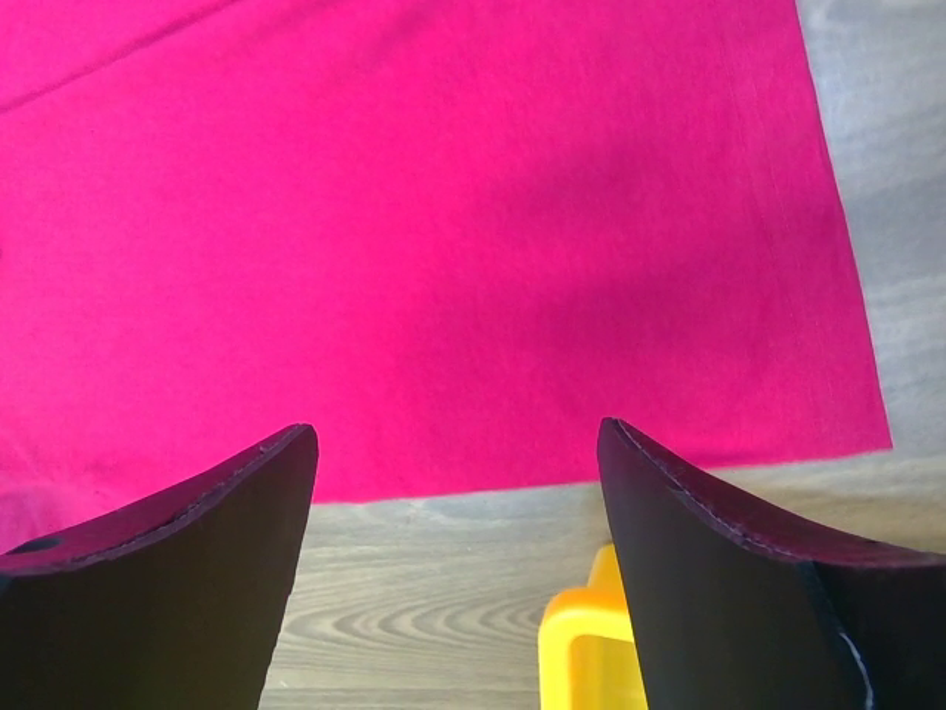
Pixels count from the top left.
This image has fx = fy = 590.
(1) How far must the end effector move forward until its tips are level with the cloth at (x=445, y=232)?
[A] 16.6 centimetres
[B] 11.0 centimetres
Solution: [B] 11.0 centimetres
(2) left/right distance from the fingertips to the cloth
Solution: left: 0.6 centimetres
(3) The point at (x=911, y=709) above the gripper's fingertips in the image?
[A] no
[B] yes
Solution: [A] no
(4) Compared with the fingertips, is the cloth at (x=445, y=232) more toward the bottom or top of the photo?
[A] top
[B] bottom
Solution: [A] top
